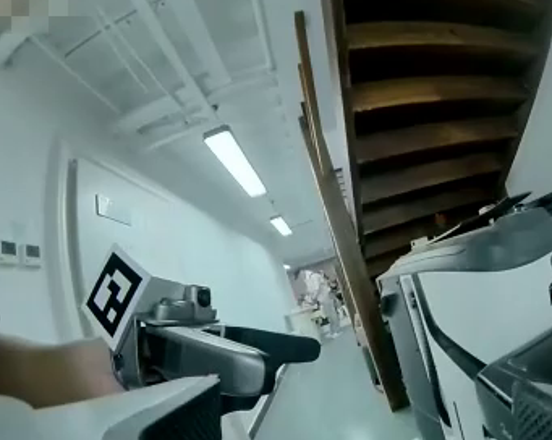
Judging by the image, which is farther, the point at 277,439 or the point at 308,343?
the point at 277,439

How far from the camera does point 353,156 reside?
122.5cm

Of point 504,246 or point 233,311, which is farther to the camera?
point 233,311

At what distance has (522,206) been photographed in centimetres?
45.1

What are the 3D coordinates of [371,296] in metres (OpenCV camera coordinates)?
(0.622, 0.512, 1.499)

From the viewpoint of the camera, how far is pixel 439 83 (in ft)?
3.378

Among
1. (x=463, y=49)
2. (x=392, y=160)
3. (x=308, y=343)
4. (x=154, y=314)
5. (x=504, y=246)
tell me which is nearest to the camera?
(x=154, y=314)

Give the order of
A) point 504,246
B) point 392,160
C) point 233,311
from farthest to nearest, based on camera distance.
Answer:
point 233,311 > point 392,160 > point 504,246

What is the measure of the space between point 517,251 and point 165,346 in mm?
668

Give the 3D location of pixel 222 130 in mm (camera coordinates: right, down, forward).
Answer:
(-395, -638, 1840)

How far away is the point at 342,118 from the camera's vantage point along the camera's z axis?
1.116 meters

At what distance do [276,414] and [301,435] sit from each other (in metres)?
0.622

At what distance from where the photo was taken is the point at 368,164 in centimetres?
128.8

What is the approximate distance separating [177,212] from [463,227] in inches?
85.03

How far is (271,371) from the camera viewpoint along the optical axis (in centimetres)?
11.9

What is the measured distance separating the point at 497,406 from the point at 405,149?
51.21 inches

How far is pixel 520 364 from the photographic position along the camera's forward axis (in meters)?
0.189

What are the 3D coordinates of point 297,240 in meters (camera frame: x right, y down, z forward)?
(0.361, 0.353, 4.406)

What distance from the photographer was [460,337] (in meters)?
0.449

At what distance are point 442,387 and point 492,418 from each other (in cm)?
46.3

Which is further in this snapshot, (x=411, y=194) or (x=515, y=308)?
(x=411, y=194)

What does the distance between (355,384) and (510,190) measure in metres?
2.267

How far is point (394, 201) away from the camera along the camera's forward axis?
5.113ft
